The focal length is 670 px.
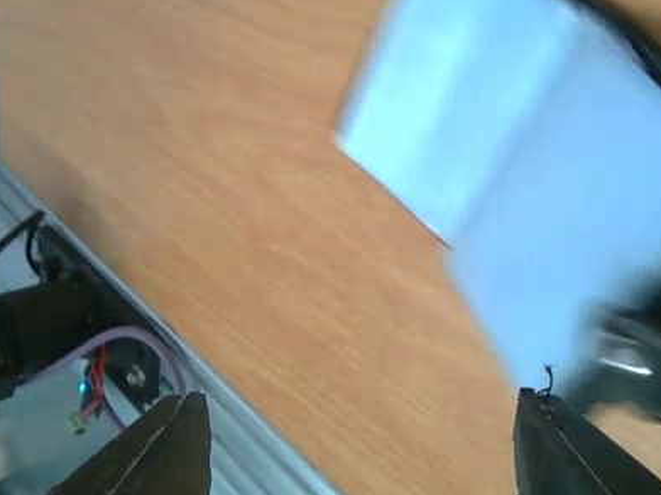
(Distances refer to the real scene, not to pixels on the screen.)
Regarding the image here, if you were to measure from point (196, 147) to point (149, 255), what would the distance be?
10.8 cm

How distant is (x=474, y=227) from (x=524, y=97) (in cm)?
5.1

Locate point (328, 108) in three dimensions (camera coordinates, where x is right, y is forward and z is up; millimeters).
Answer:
(-1, 293, 62)

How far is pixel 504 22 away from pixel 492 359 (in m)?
0.124

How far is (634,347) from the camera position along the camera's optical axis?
16.8 cm

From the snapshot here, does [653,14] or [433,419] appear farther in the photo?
[433,419]

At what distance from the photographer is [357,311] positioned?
30.8cm

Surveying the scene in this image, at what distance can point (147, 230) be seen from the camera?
453 mm

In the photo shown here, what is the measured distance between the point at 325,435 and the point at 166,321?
16.1cm

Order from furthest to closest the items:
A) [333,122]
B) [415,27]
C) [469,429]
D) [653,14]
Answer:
[333,122]
[469,429]
[415,27]
[653,14]

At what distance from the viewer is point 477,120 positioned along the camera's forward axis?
0.228 m

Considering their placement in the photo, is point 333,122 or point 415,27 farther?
point 333,122

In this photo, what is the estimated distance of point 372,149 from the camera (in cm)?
26.5

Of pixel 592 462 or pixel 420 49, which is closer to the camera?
pixel 592 462

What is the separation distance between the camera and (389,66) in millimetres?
247

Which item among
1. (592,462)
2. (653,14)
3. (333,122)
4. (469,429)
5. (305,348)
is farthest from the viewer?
(305,348)

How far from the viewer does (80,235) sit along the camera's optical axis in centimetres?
54.4

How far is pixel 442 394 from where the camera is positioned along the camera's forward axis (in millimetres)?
279

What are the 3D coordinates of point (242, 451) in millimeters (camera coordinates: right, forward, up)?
(-53, 414, -123)

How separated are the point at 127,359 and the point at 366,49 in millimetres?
317

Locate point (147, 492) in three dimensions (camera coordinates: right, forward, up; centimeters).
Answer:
(-2.0, 7.7, -2.7)

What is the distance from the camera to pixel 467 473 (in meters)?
0.278

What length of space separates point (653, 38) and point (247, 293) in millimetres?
252
